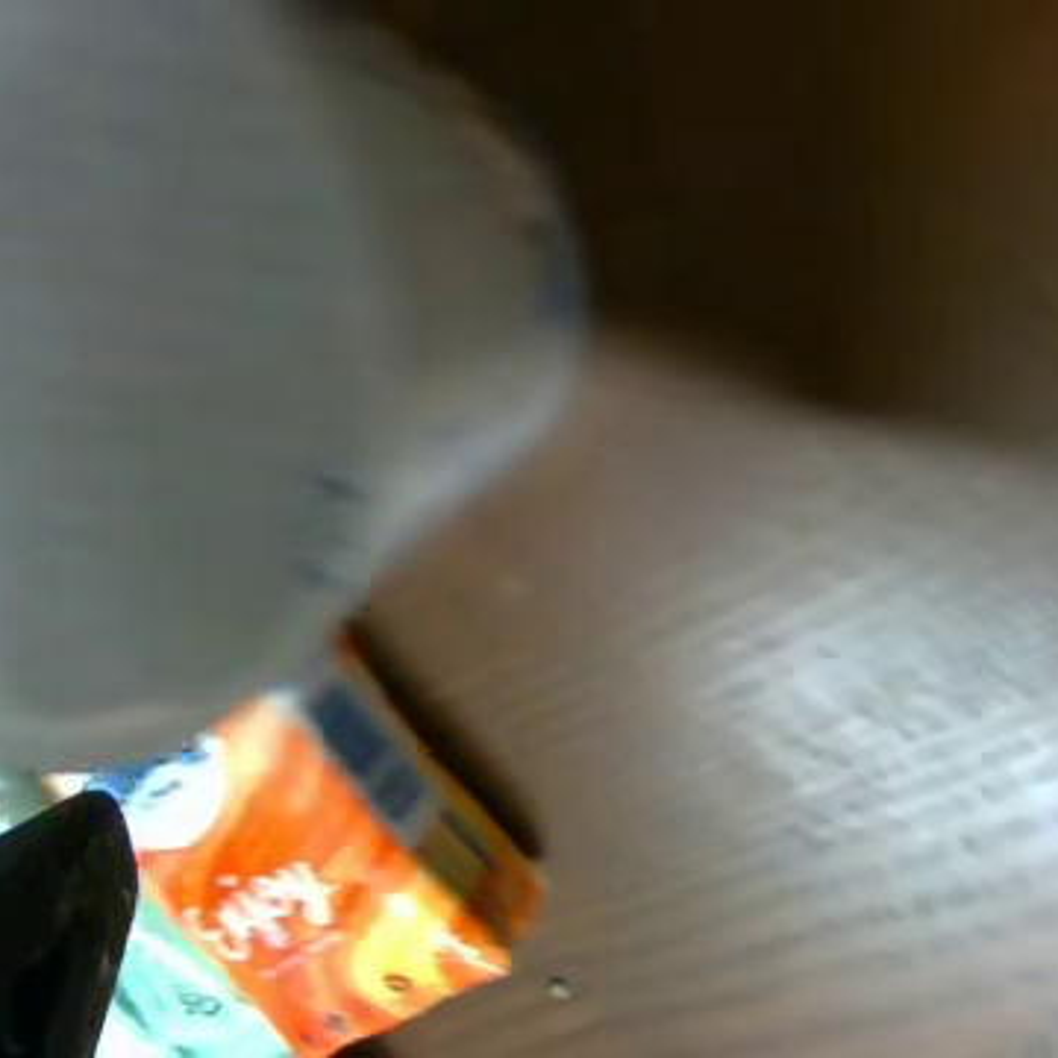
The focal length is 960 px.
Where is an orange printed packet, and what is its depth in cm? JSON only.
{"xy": [333, 868], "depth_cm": 15.3}
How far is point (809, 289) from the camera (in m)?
0.141
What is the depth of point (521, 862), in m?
0.174
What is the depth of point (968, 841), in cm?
16.0
